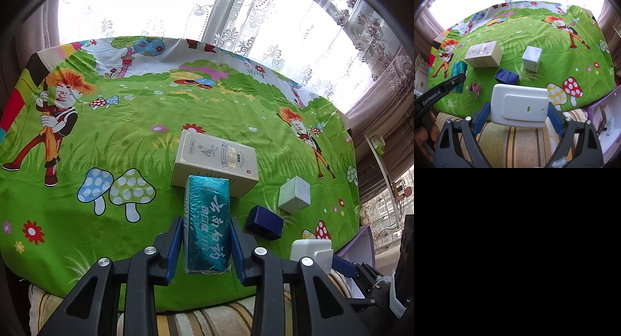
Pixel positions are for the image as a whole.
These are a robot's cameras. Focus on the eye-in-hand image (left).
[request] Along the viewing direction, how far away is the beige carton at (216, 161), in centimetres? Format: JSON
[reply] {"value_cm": 17.0}
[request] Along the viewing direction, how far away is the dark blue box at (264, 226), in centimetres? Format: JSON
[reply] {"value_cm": 17.8}
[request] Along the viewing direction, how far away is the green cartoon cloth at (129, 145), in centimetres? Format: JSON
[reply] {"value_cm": 20.8}
